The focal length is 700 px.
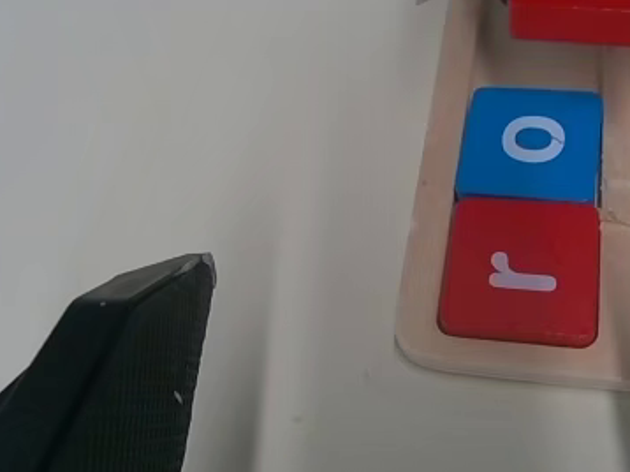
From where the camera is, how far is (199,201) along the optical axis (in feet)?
0.614

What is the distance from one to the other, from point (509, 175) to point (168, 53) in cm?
12.0

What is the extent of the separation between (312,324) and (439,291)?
3.1 cm

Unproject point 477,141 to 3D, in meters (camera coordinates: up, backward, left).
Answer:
(0.022, -0.158, -0.038)

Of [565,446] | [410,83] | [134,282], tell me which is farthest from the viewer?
[410,83]

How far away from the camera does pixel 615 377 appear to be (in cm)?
12.9

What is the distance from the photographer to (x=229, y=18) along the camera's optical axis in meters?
0.221

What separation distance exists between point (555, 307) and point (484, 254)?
19 millimetres

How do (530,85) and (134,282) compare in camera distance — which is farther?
(530,85)

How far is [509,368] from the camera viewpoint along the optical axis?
5.33 inches

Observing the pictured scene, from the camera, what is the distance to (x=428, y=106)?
0.591 feet

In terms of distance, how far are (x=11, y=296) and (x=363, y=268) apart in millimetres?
95

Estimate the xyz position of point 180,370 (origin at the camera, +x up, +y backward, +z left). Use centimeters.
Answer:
(-1.7, -9.3, 1.7)

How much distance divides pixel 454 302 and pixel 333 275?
3.4 cm

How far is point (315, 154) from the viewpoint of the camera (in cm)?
18.3

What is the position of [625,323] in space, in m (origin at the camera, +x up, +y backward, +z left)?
(-0.017, -0.132, -0.062)

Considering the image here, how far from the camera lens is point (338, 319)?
0.158 m

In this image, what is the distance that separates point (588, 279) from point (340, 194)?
0.066 metres

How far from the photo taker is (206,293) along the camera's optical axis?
4.11 inches

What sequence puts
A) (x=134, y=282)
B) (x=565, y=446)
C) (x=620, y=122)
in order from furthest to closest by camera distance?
1. (x=620, y=122)
2. (x=565, y=446)
3. (x=134, y=282)

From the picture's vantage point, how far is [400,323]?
0.149 m

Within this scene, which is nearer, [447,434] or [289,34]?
[447,434]

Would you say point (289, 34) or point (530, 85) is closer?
point (530, 85)
